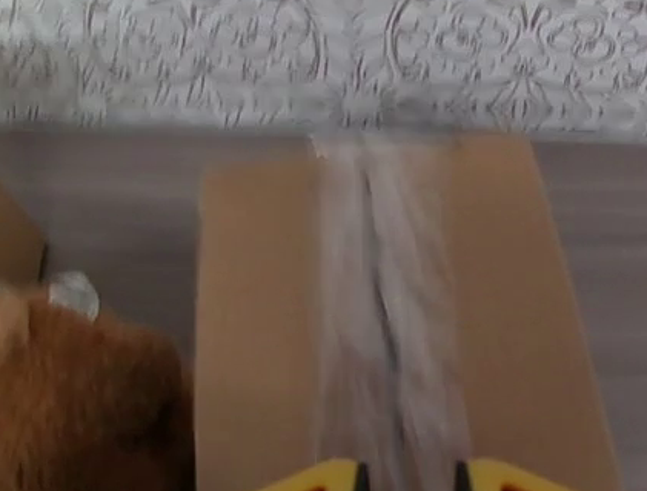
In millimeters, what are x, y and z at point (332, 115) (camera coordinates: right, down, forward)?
(6, -103, 508)

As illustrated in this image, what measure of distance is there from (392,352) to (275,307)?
48mm

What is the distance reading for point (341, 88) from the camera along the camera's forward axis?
0.483m

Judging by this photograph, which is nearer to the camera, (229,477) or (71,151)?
(229,477)

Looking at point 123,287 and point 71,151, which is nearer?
point 123,287

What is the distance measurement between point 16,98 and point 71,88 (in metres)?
0.074

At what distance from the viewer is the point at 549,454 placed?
0.193 metres

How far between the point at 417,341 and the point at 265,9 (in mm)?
299

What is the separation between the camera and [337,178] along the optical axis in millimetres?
265

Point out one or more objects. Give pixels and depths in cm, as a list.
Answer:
- brown plush toy (66, 431): 25.6 cm

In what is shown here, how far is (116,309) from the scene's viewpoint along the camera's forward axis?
428 millimetres

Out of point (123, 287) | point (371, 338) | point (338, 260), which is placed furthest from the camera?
point (123, 287)

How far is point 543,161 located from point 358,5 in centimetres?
17.4

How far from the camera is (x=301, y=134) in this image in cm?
49.7

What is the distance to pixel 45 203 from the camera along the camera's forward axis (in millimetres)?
489

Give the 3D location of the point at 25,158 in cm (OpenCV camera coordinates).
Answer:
(-26.8, -6.8, 52.1)

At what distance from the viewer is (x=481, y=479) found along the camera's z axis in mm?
81

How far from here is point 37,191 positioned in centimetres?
49.7
